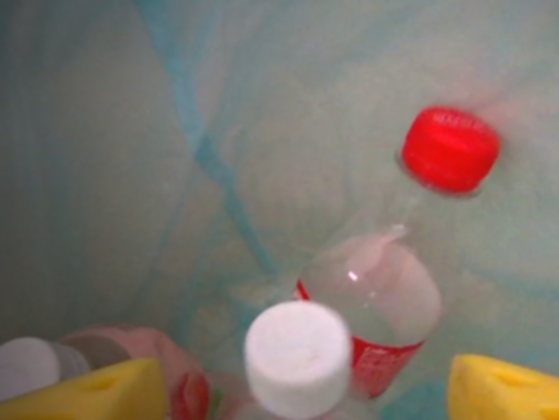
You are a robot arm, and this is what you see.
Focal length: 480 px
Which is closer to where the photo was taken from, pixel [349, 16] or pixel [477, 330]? Looking at pixel [349, 16] and pixel [477, 330], what sits nearer the lens is pixel [349, 16].
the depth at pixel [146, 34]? The image puts pixel [146, 34] at a depth of 155 mm.
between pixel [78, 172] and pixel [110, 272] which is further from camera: Given pixel [78, 172] and pixel [110, 272], the farther one from the lens is pixel [110, 272].
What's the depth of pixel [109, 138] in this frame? Along the camera's viewing axis, pixel [109, 138] is 178 mm out.
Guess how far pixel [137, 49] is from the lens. The image puts pixel [137, 49] at a depth of 159 mm.
